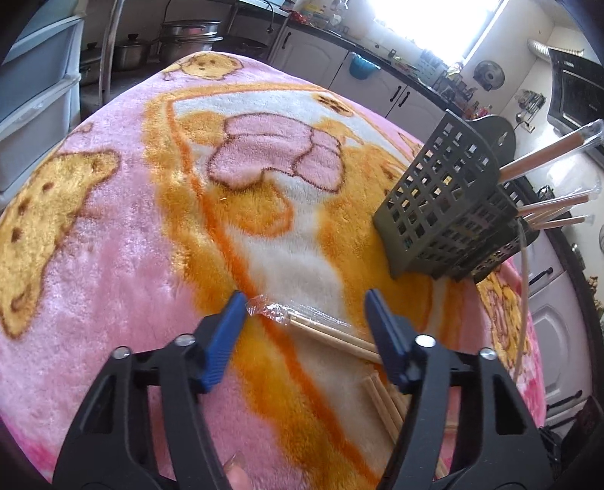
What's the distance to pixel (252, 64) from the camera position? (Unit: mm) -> 388 mm from the camera.
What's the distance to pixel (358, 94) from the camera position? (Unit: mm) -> Looks like 1222 mm.
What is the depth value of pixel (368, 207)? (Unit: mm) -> I'd say 220 mm.
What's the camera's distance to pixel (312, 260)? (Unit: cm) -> Its depth is about 15.3 cm.
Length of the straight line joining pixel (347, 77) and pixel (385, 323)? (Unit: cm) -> ~151.2 cm
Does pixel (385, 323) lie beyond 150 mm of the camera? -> No.
